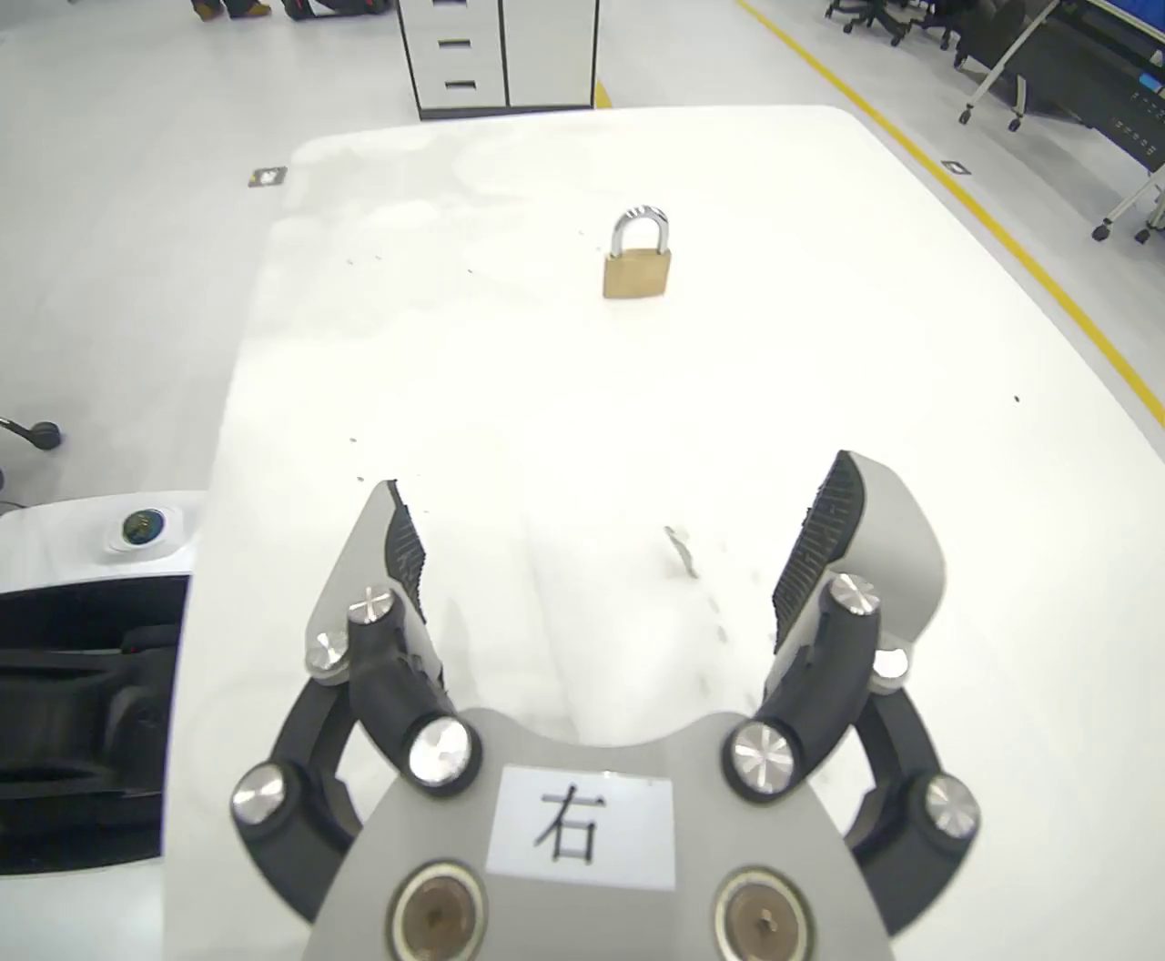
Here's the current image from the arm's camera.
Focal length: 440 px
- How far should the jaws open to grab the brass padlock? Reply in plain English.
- 39 mm
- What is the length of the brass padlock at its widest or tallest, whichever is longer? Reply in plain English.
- 59 mm.
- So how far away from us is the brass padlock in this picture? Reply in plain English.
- Looks like 296 mm.
